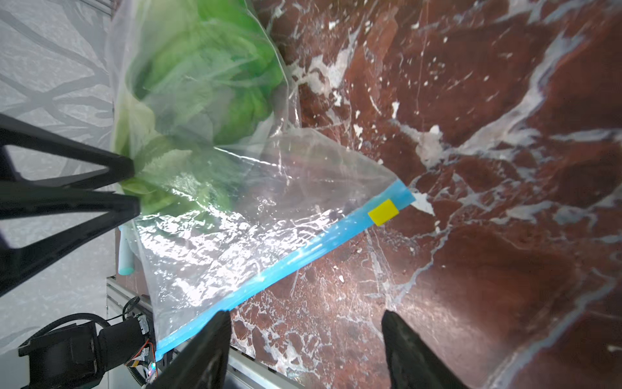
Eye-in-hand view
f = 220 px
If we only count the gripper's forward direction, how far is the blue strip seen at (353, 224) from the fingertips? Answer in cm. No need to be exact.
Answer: 5
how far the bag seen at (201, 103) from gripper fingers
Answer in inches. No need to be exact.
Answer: 6
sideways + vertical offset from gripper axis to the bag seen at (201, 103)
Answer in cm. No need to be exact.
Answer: 8 left and 7 up
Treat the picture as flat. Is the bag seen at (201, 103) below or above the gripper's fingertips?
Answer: above
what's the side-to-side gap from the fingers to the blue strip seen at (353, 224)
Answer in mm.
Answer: 28 right
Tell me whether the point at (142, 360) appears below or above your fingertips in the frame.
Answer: below
